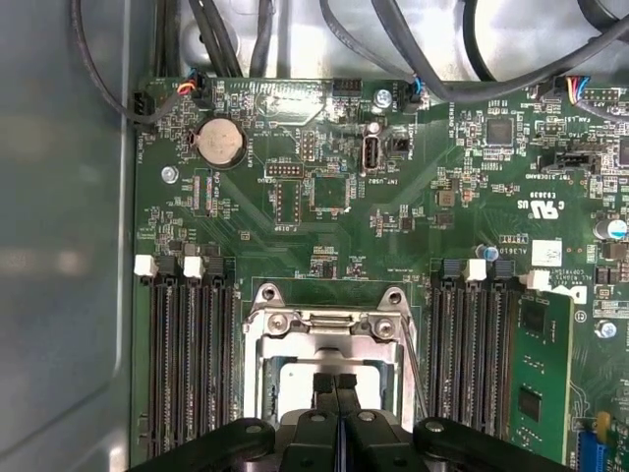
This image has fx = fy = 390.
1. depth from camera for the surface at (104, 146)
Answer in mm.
156 mm
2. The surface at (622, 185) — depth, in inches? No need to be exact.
7 in
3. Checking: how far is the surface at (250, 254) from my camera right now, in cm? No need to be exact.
17 cm
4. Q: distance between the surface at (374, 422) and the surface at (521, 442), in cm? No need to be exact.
9 cm
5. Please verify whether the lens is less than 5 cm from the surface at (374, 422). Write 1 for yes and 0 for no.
0
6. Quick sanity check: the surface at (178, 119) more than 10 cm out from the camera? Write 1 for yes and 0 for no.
1
